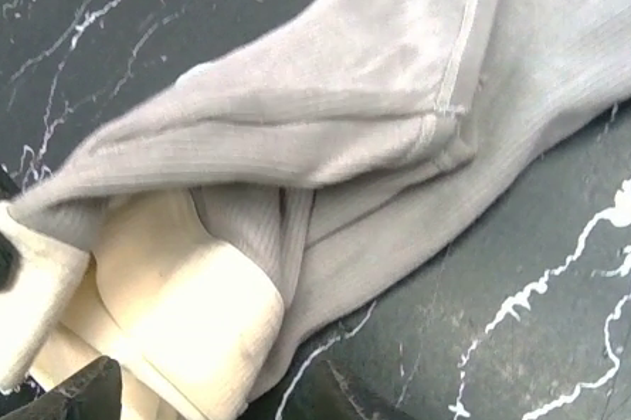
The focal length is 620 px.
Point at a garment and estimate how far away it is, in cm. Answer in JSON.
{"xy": [312, 146], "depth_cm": 14.2}
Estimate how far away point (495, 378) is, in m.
0.16
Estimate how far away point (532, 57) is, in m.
0.16
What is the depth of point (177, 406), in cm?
14.7
